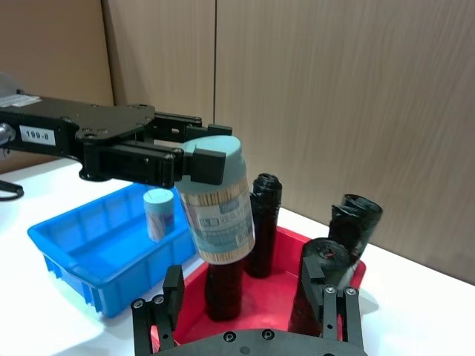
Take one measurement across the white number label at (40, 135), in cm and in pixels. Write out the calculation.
Real size ≈ 2.0 cm
Edges: (20, 133), (54, 138)
Apparent size = √((54 - 20)² + (138 - 133)²) = 34 px
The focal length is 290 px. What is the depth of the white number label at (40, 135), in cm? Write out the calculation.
Depth = focal length · real size / apparent size = 290 · 2.0 / 34 = 17.1 cm
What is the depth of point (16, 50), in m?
0.67
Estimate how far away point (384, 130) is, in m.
0.47
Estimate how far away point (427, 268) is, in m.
0.49
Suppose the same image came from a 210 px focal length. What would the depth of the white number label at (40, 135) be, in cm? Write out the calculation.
Depth = focal length · real size / apparent size = 210 · 2.0 / 34 = 12.4 cm
